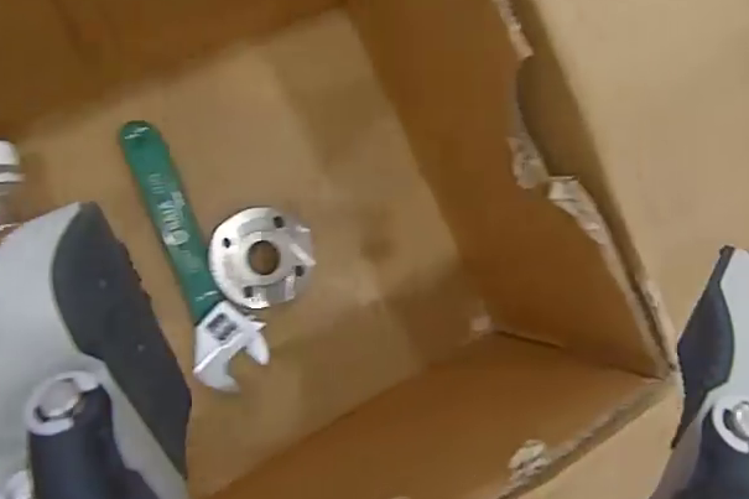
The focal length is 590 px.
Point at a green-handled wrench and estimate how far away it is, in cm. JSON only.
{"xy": [222, 334], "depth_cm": 31.1}
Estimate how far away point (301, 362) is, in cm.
33.8
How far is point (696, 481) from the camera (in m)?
0.080
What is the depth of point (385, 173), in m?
0.357
